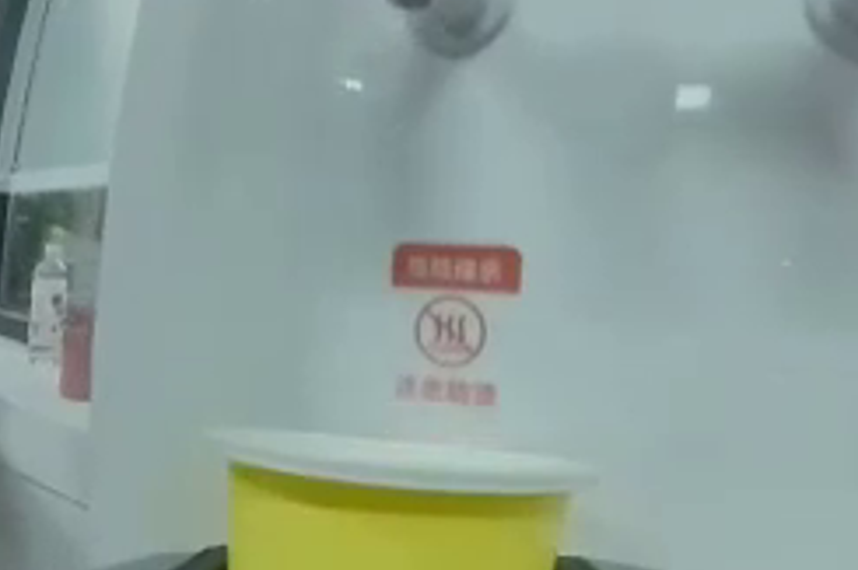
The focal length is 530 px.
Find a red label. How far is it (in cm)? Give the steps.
Location: (425, 264)
Edge pixels: (393, 271), (520, 271)
Apparent size = 520 − 393 = 127 px
True size ≈ 3.3 cm
Distance from the camera = focal length × true size / apparent size = 530 × 3.3 / 127 = 13.8 cm
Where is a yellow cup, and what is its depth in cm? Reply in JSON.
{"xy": [393, 568], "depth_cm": 9.4}
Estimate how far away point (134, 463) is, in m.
0.13
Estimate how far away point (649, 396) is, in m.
0.12
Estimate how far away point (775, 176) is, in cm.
10.9
